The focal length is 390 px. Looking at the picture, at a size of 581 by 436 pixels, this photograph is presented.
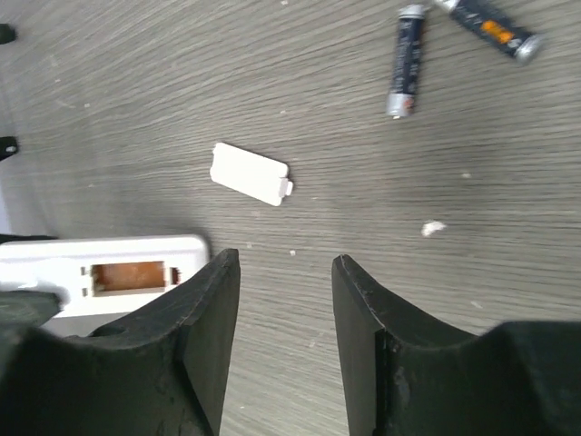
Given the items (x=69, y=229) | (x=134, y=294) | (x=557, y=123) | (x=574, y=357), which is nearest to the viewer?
(x=574, y=357)

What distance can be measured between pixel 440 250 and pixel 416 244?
0.037 feet

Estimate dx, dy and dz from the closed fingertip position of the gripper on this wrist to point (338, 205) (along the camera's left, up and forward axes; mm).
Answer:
(-26, 24, 51)

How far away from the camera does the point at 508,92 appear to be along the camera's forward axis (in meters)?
0.144

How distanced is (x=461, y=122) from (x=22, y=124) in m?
0.469

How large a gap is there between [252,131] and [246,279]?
0.095 meters

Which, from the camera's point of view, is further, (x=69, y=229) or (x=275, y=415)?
(x=69, y=229)

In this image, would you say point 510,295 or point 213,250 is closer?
point 510,295

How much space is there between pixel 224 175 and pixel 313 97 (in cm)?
8.0

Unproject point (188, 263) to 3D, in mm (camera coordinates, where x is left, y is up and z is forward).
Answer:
(68, -31, 261)

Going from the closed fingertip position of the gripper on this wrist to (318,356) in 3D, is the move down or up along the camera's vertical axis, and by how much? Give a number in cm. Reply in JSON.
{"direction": "down", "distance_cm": 6.4}

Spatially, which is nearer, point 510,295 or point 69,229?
point 510,295

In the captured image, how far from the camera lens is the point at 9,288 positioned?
0.775ft

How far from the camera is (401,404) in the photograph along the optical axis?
0.065m

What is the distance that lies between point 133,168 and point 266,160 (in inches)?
5.65

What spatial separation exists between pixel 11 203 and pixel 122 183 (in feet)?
0.971

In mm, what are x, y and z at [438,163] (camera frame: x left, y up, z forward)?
(-62, 23, 165)

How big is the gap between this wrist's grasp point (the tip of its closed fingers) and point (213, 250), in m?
0.132

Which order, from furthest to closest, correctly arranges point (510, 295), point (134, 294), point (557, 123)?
point (134, 294), point (510, 295), point (557, 123)

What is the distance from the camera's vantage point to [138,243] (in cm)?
25.1

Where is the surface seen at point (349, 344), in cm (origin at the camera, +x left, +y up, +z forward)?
(-1.8, -3.8, 11.7)

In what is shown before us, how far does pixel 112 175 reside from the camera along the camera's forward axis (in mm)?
337

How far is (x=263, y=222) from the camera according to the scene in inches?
9.27

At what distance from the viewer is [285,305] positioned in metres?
0.239

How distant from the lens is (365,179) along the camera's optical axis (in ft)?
0.617

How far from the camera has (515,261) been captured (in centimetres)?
15.4

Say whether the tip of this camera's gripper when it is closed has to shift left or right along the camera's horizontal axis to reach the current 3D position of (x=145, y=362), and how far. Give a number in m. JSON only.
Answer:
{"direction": "left", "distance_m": 0.020}
